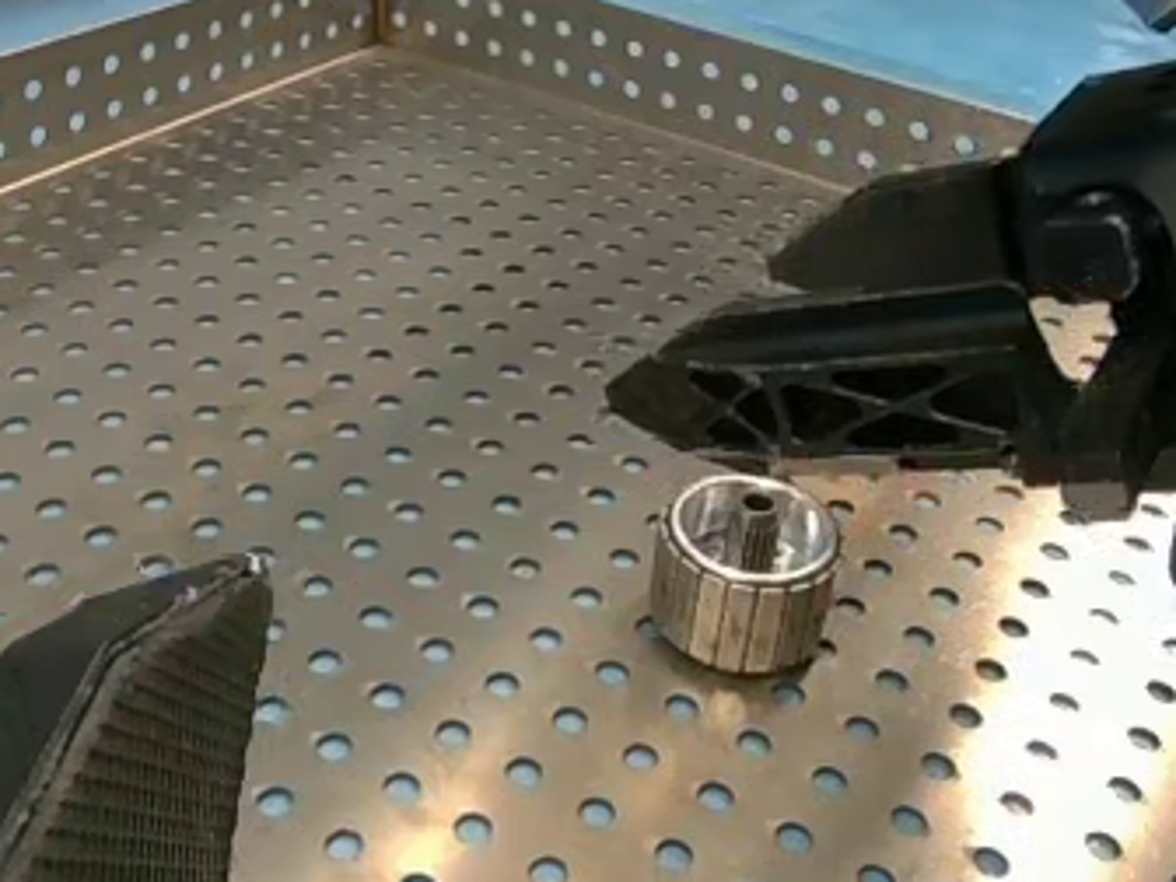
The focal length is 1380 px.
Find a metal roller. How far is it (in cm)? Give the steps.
Position in the image: (747, 544)
Endpoints: (654, 565), (832, 585)
Apparent size = sqrt((832 - 654)^2 + (585 - 565)^2) = 179 px
True size: about 3.3 cm
Distance from the camera = focal length * true size / apparent size = 1380 * 3.3 / 179 = 25.4 cm
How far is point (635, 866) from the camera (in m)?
0.225
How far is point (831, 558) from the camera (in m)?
0.258
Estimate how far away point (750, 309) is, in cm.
22.9
